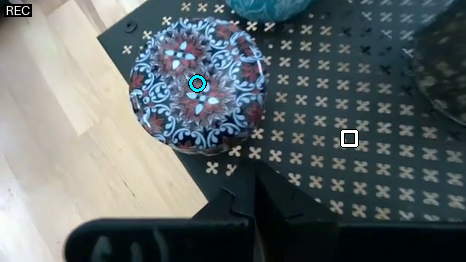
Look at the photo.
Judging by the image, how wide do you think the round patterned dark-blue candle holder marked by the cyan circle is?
approx. 6.0 cm
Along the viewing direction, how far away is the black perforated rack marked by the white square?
approx. 12.8 cm
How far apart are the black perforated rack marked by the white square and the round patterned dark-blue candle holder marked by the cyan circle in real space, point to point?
approx. 8.7 cm
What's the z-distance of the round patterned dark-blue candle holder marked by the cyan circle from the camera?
approx. 9.8 cm
